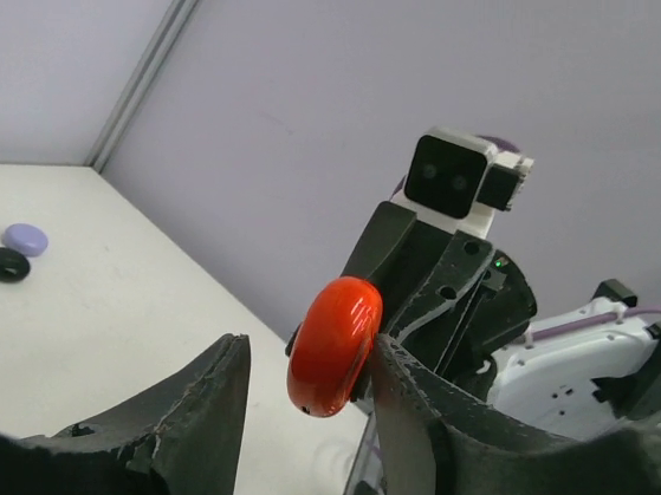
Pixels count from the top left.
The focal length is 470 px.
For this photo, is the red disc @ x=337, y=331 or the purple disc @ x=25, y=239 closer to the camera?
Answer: red disc
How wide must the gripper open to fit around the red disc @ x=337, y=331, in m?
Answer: 0.023
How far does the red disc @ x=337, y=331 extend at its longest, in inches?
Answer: 1.9
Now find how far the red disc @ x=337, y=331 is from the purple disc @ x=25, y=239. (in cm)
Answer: 57.6
